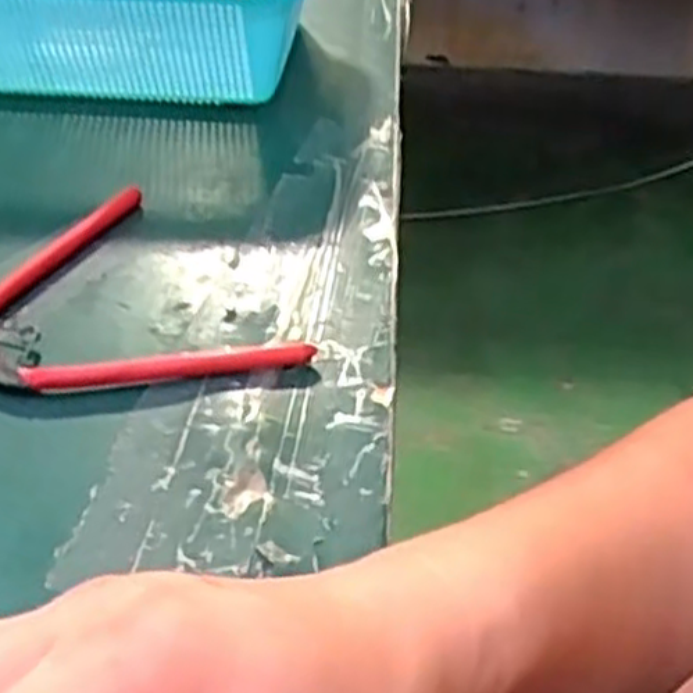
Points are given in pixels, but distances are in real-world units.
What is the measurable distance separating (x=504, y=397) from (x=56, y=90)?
1034 millimetres

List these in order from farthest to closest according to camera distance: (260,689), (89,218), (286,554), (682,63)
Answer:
(682,63) → (89,218) → (286,554) → (260,689)

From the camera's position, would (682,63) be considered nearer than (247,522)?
No

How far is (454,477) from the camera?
4.393 feet

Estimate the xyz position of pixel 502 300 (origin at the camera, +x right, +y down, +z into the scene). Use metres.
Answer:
(0.250, -0.073, 1.572)

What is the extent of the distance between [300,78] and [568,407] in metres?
0.996

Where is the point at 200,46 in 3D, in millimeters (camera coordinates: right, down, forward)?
(-71, -148, 502)

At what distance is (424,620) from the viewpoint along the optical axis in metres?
0.212

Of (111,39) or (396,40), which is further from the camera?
(396,40)

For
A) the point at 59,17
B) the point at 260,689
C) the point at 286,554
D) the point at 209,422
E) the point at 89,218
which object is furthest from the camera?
the point at 59,17

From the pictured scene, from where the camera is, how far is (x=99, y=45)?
0.511 m

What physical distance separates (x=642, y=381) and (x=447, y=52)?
1.028 m

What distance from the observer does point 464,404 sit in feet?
4.701

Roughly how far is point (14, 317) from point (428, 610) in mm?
248

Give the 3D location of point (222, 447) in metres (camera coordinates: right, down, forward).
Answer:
(-0.042, 0.035, 0.341)

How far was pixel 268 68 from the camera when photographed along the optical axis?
517 mm

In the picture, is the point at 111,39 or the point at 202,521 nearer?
the point at 202,521

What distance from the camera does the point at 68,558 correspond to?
1.016 ft

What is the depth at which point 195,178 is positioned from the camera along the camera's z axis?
48.7 centimetres

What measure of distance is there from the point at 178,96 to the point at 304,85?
0.076 metres

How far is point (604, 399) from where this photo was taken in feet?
4.919

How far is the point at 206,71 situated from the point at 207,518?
28.1 centimetres

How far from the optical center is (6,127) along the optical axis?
1.736 ft
